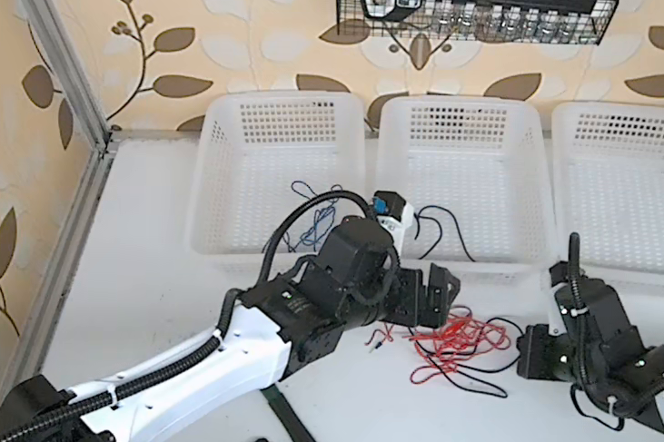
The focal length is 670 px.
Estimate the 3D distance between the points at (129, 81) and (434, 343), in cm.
70.7
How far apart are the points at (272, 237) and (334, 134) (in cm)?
45.8
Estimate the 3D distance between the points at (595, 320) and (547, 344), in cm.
13.4
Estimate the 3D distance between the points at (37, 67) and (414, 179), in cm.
64.2
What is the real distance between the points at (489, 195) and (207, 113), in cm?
49.6
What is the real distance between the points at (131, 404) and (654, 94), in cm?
103.6
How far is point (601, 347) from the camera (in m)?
0.693
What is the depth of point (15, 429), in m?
0.417
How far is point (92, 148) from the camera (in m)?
1.260
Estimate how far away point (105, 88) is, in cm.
119.4
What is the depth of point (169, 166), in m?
1.198
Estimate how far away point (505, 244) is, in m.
1.073
